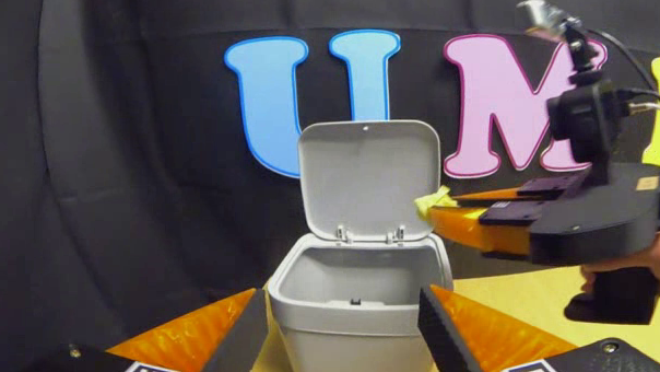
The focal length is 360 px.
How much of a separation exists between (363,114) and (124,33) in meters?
0.586

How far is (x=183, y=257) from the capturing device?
85.3 cm

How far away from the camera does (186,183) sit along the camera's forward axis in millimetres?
767

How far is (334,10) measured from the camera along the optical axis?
58.1 centimetres

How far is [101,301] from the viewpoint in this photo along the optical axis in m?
0.716

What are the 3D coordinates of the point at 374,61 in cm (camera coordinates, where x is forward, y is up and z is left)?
(60.7, 26.0, -8.2)

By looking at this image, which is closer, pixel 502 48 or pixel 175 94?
pixel 502 48

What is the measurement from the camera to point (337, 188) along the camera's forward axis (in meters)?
0.510

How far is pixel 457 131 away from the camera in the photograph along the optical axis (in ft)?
2.093

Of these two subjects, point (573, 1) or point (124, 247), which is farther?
point (124, 247)

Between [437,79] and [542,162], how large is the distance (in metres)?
0.301

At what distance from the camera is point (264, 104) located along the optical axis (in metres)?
0.658

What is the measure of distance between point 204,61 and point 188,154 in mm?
236

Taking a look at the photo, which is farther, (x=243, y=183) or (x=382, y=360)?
(x=243, y=183)

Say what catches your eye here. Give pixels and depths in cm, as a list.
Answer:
- grey desktop bin [354, 337]: 37.9 cm

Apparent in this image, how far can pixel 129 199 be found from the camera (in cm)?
75.7

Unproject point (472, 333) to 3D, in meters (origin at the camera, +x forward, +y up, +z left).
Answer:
(0.109, -0.062, -0.050)

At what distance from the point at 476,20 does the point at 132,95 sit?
29.84 inches
